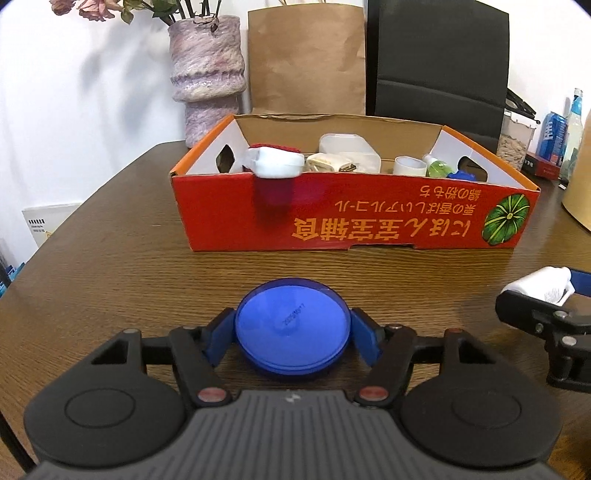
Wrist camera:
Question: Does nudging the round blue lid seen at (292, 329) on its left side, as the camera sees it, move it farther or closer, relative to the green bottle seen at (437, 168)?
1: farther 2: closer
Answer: 2

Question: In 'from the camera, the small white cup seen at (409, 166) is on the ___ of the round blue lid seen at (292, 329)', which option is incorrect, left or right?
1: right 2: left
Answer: 2

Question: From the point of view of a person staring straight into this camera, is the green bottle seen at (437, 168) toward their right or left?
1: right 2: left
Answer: 2

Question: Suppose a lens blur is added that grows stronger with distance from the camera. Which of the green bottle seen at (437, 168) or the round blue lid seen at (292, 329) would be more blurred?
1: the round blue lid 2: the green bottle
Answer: 2

